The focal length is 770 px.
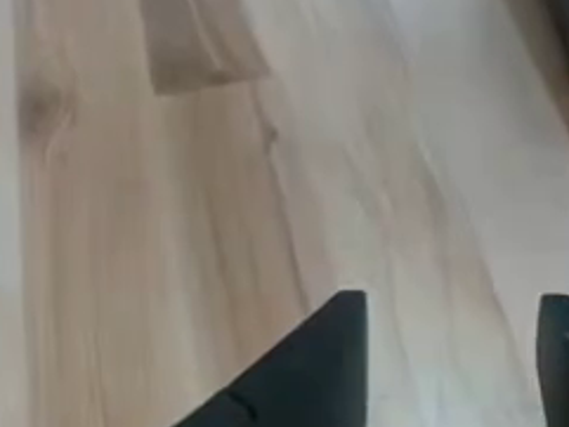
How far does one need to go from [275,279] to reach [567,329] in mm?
138

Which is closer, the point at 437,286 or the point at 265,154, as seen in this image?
the point at 437,286

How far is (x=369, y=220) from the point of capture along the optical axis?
0.231 m

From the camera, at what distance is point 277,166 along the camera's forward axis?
242 millimetres

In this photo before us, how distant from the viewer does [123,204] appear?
0.237 metres

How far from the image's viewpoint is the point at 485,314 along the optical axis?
0.702ft

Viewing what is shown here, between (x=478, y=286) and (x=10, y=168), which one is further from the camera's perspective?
(x=10, y=168)

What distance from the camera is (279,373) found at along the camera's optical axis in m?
0.079

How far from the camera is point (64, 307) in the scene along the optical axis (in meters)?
0.221

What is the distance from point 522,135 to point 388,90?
4.7 cm

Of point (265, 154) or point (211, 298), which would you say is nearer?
point (211, 298)

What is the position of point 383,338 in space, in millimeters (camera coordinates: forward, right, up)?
(212, 28, -35)

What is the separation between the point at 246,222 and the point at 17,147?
7.7 centimetres

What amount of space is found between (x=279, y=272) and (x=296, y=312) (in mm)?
13

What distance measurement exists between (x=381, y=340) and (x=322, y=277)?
25 millimetres

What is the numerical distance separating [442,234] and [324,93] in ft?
0.210

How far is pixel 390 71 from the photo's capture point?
25.9 centimetres

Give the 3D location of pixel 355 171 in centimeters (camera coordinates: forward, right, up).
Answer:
(24.0, 2.3, 1.3)

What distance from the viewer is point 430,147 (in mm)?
243

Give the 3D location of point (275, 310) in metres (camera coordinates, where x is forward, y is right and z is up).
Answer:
(0.218, -0.002, -0.027)

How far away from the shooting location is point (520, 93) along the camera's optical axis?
0.828ft
